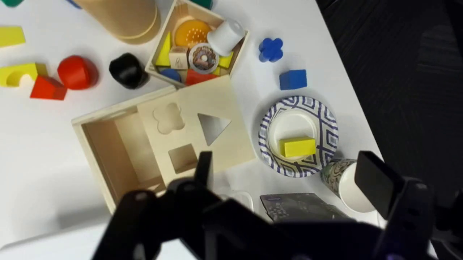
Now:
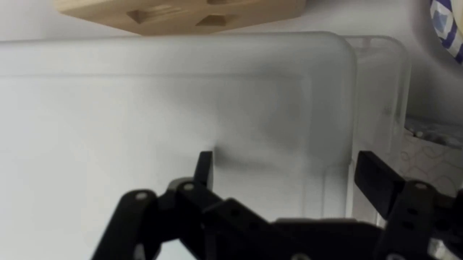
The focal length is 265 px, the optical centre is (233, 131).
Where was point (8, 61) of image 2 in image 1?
[79, 238]
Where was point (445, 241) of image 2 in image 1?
on the gripper
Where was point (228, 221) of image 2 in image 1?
on the gripper
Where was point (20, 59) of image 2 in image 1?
[86, 235]
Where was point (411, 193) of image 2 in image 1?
on the gripper
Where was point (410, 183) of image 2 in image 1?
on the gripper
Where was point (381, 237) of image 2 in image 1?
on the gripper
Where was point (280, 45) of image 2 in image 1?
hidden
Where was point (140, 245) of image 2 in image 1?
on the gripper
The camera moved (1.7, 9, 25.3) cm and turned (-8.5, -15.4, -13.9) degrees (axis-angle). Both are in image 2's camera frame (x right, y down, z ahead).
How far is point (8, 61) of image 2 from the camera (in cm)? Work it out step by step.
In image 1: (79, 238)
Lens distortion: small
With the camera's turn undone = (79, 238) rotated by (8.5, 15.4, 13.9) degrees = (153, 160)
Disparity in x = 153 - 8 = 145 px
Pixels from centre = 153 - 233 = -80 px
Depth = (focal length * move right - pixels from centre * move ahead) / disparity = (265 * 1.7 - (-80) * 25.3) / 145 = (450.5 - (-2024)) / 145 = 2474.5 / 145 = 17.1 cm
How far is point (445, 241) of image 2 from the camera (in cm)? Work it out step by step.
In image 1: it moves with the camera, so can't triangulate
Estimated depth: about 11.6 cm
